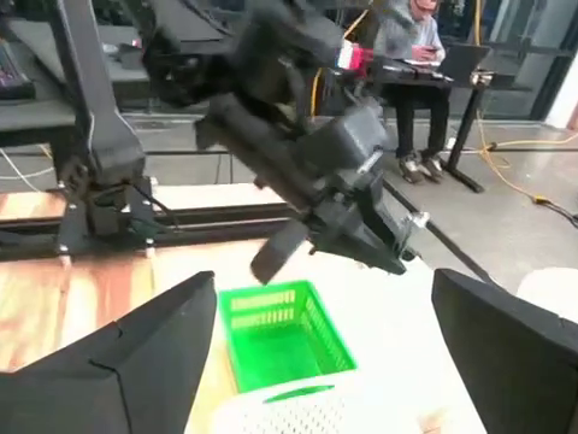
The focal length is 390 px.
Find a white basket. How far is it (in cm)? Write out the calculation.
Pixel: (341, 405)
Opposite edges: (226, 402), (400, 402)
Size in pixels = 400 - 226 = 174 px
Real size ~ 13.9 cm
Distance from the camera = focal length * real size / size in pixels = 390 * 13.9 / 174 = 31.2 cm
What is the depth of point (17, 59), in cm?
94.8
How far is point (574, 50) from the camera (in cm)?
407.1
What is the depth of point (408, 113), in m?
2.81
